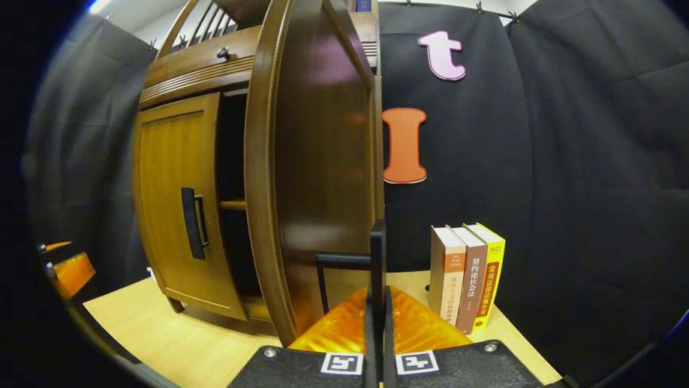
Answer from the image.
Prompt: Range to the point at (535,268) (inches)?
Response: 29.5 in

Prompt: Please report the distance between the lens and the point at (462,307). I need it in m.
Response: 0.424 m

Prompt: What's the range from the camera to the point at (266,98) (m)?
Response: 0.105 m

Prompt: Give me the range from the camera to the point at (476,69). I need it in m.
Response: 0.784 m

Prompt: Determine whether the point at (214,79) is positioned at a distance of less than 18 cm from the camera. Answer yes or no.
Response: No

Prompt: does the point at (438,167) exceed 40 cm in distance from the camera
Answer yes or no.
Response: Yes

